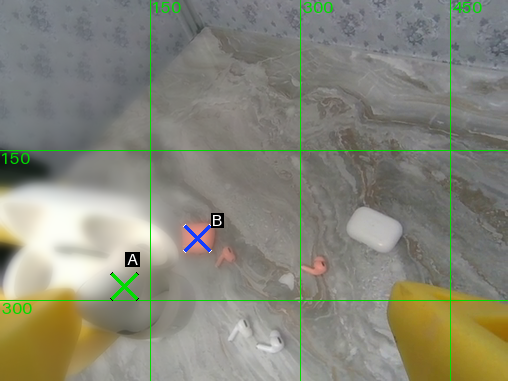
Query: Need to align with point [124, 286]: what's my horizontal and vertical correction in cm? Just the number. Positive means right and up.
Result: (-2.8, +0.8)
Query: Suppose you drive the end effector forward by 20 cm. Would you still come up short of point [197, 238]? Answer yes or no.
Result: yes
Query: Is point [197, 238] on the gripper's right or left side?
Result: left
